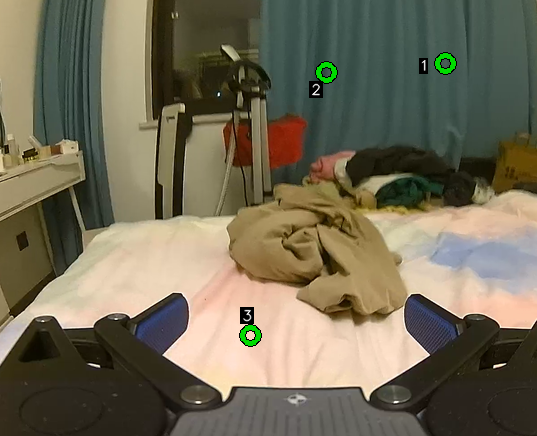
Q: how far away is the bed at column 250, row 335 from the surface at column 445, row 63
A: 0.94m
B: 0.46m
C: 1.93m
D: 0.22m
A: C
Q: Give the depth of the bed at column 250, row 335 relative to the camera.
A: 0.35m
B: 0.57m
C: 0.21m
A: A
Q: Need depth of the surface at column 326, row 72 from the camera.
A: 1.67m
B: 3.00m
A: A
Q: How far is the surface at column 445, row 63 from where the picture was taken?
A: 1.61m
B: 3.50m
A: A
